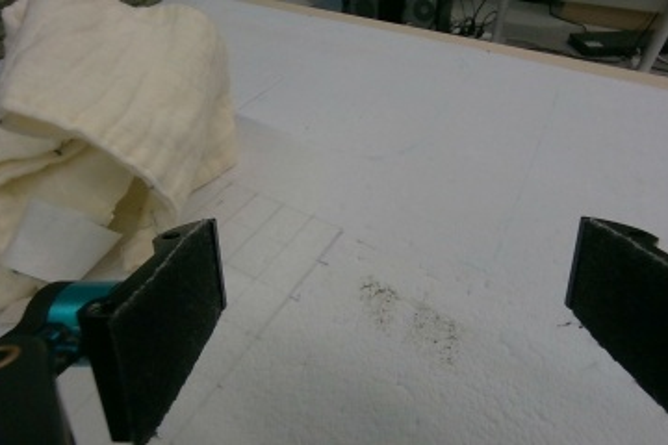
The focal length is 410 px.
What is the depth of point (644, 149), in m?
0.26
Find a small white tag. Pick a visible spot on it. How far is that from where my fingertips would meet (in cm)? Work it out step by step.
Where the fingertips would meet: at (384, 245), depth ≈ 11.2 cm
Small white tag: at (58, 245), depth ≈ 16.7 cm
Forward = object depth - fingertip depth = 16.7 - 11.2 = 5.5 cm
Right of the fingertips ≈ -13.2 cm
Down from the fingertips ≈ 0.3 cm
Straight-line distance = sqrt(forward^2 + right^2 + down^2) = sqrt(5.5^2 + (-13.2)^2 + 0.3^2) = 14.3 cm
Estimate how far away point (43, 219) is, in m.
0.16
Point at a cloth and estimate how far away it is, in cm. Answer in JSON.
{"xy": [97, 134], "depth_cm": 15.5}
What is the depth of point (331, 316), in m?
0.18
